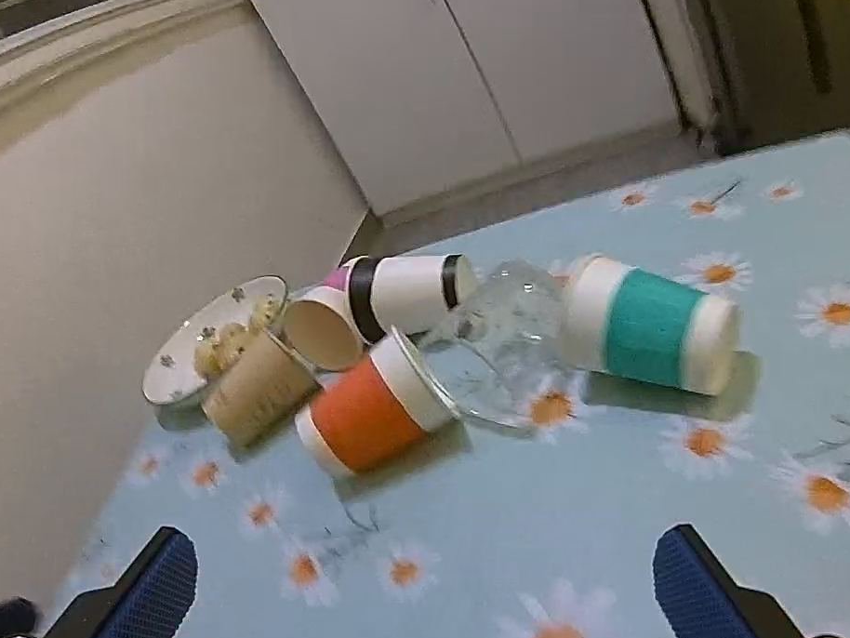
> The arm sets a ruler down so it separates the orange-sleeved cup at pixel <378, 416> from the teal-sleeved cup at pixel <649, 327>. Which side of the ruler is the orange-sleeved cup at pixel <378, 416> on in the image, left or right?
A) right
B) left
B
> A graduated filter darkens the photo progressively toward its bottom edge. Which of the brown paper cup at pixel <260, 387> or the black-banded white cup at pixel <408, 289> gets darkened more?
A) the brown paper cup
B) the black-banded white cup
A
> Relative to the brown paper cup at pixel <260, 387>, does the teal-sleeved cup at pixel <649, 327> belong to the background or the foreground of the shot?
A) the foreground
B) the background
A
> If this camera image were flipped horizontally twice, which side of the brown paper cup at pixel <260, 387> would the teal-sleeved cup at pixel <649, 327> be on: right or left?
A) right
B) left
A
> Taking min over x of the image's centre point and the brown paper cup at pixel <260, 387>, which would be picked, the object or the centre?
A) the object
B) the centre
A
